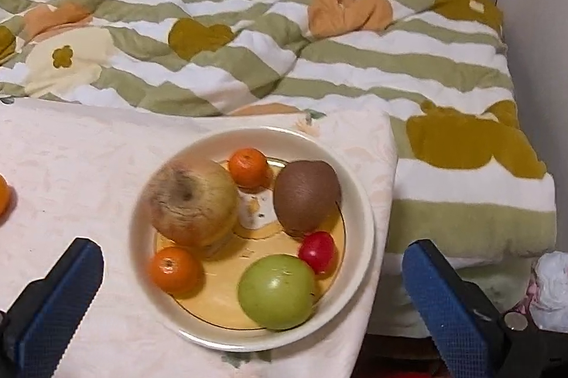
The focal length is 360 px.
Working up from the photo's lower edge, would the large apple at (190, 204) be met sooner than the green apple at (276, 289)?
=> no
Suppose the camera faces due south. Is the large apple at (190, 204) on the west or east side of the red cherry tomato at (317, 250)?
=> east
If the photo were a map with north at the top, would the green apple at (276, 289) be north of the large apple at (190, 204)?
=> no
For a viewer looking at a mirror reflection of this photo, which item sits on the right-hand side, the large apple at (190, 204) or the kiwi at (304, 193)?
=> the large apple
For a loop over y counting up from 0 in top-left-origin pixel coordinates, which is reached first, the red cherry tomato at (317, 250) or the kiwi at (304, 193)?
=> the kiwi
